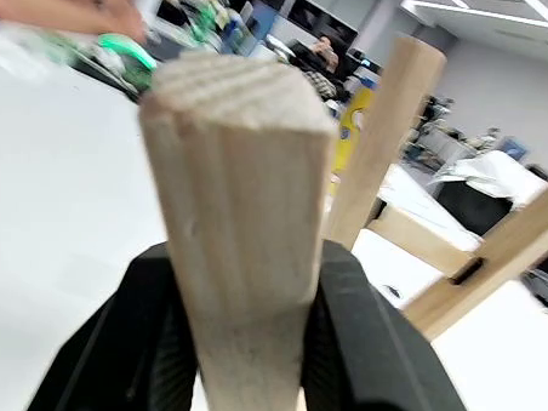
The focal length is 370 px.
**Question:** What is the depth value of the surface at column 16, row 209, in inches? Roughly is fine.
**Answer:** 11

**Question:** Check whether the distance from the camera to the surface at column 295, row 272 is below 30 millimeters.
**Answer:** nope

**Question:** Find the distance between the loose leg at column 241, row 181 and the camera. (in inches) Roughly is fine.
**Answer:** 2

